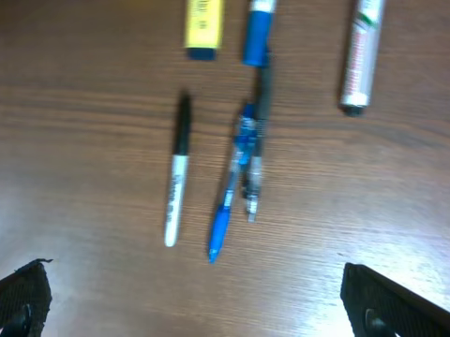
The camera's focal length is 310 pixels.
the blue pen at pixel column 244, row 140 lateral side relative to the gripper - Right
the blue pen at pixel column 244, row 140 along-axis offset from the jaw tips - 166 millimetres
